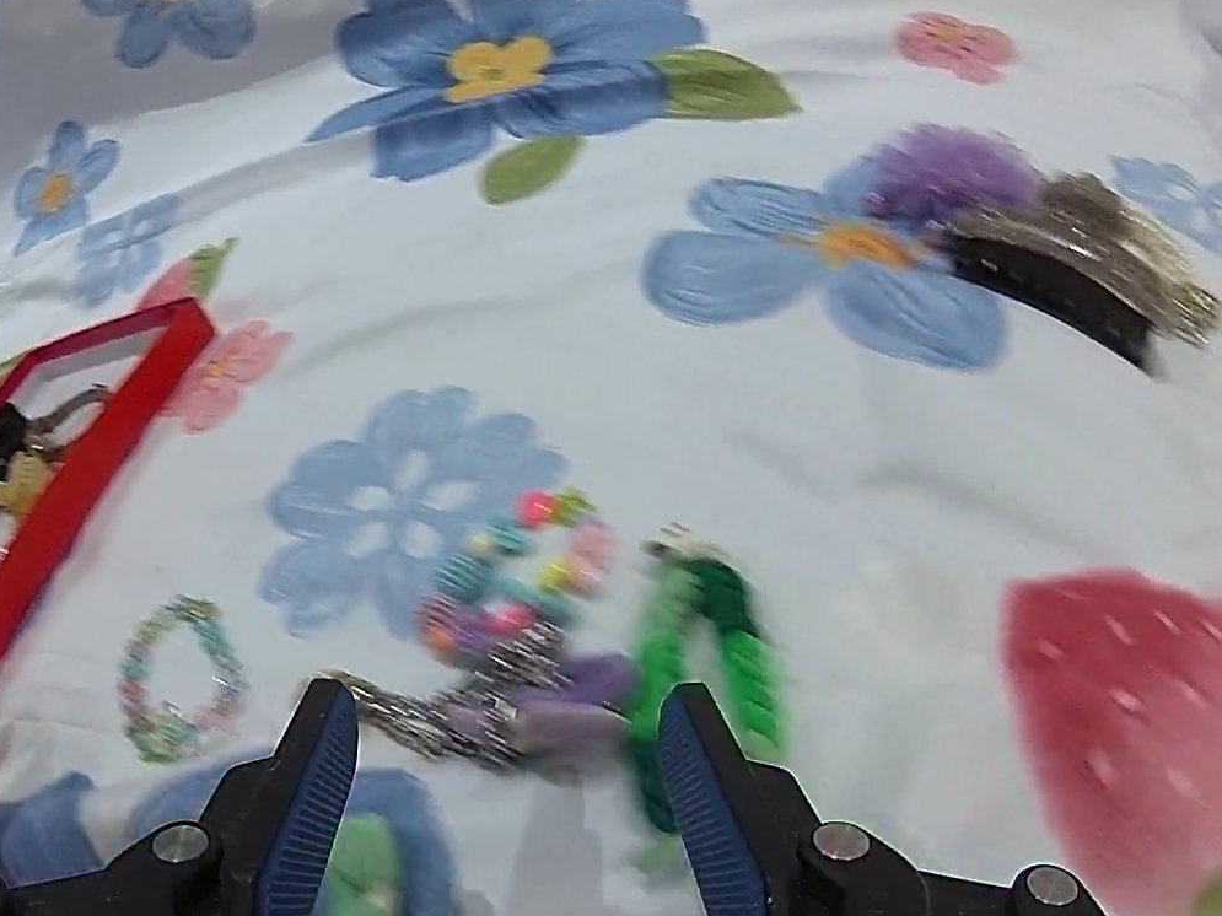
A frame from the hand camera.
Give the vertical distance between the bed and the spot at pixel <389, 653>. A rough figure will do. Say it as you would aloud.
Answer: zero centimetres
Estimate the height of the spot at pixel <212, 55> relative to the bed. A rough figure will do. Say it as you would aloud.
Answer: nine centimetres
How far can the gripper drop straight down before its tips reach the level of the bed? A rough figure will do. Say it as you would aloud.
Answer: seven centimetres
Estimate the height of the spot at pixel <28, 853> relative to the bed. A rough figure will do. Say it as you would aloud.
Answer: four centimetres
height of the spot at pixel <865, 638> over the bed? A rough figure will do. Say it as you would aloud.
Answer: zero centimetres
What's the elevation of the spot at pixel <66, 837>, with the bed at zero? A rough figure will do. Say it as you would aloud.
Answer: three centimetres
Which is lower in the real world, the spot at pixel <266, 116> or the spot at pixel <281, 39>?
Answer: the spot at pixel <266, 116>
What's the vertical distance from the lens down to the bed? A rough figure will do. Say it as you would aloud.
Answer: eighteen centimetres
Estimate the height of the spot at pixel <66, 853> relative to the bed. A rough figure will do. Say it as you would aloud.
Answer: three centimetres
